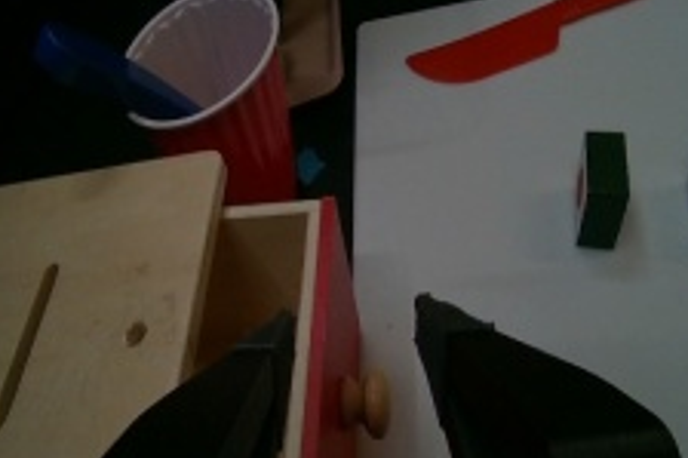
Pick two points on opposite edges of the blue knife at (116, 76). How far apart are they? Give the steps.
Real size ≈ 2.2 cm
Endpoints: (108, 96), (125, 56)
Size in pixels = √((125 − 108)² + (96 − 56)²) = 43 px
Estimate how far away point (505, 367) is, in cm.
9.5
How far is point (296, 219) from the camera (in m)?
0.206
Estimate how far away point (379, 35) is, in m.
0.384
